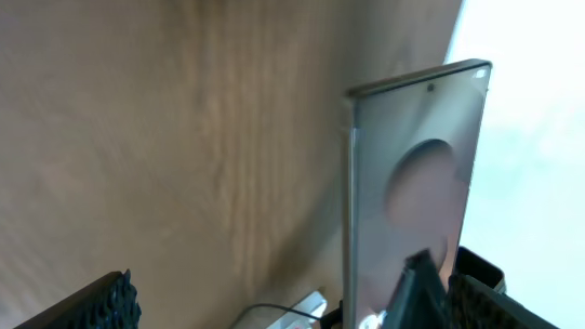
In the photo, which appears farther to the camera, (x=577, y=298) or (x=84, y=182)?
(x=577, y=298)

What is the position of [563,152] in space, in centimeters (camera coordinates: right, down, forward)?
(31.1, -1.4, 39.3)

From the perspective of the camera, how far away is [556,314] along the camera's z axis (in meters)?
0.50

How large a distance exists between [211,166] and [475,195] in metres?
0.39

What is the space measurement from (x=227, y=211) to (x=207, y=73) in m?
0.16

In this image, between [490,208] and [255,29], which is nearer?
[255,29]

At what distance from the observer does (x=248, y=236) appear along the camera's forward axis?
41.7 centimetres

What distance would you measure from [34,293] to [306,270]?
396 millimetres

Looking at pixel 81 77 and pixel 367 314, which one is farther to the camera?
pixel 81 77

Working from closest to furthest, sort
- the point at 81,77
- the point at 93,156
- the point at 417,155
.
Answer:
the point at 417,155 → the point at 81,77 → the point at 93,156

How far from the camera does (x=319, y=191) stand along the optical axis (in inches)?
18.18

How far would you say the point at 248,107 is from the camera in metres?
0.30

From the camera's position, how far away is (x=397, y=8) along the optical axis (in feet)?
1.14

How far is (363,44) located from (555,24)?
195mm

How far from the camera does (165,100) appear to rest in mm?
250

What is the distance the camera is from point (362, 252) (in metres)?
0.16

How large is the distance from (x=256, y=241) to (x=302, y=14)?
0.887 feet

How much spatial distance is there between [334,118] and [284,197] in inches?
4.33

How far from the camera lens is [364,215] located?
15.0 cm

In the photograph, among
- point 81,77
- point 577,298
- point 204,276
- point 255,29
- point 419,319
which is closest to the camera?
point 419,319

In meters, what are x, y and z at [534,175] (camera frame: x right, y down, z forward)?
(0.302, 0.014, 0.428)

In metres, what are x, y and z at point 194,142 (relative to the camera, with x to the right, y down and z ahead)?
(-0.080, -0.018, 0.287)

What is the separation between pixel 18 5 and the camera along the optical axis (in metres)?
0.17
